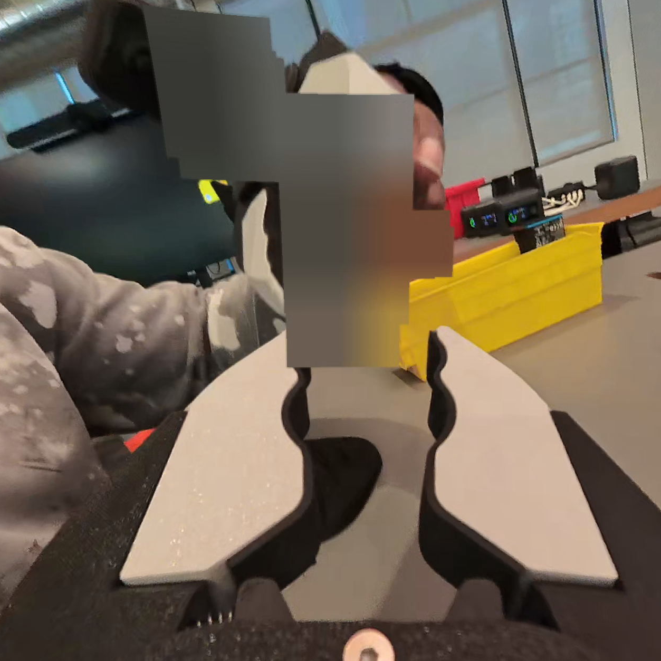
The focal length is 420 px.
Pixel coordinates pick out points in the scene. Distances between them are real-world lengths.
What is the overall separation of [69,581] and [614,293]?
651 mm

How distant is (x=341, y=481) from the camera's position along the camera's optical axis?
1.098 ft

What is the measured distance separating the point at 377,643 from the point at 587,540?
0.037 meters

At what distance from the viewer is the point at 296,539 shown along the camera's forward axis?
6.9 centimetres

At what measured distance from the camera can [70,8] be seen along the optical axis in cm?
318.7

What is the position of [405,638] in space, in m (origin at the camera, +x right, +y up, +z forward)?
(0.009, -0.037, 0.048)

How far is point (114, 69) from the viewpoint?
0.211 meters

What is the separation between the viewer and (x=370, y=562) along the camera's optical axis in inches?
10.39

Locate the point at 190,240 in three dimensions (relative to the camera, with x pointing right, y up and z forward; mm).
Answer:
(-866, 545, 2873)

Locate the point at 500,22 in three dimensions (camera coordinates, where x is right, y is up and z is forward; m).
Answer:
(1.451, 2.529, 3.644)

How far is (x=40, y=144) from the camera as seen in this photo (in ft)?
9.143

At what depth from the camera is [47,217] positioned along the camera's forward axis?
287.8 cm

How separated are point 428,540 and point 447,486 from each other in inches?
0.43

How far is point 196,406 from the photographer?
97 mm

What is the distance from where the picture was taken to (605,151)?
3721 mm
